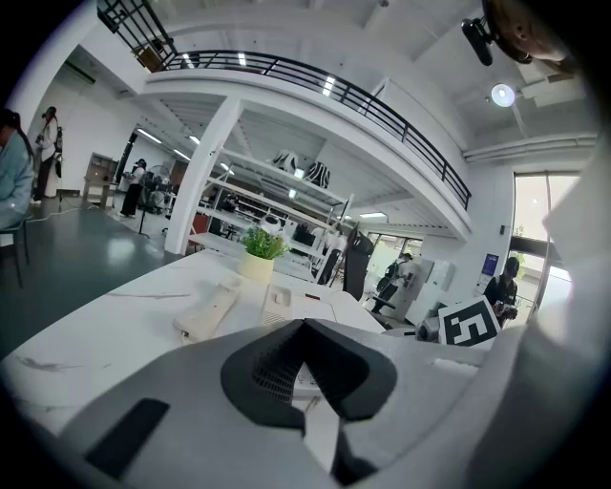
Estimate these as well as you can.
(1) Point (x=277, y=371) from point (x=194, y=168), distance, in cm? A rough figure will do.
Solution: Approximately 225 cm
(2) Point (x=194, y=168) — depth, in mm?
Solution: Approximately 1464 mm
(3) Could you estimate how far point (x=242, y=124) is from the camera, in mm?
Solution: Approximately 2415 mm
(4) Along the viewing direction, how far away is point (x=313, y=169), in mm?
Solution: Approximately 1806 mm
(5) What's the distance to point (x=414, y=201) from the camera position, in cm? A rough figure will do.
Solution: Approximately 263 cm
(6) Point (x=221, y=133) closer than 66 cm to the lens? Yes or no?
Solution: No
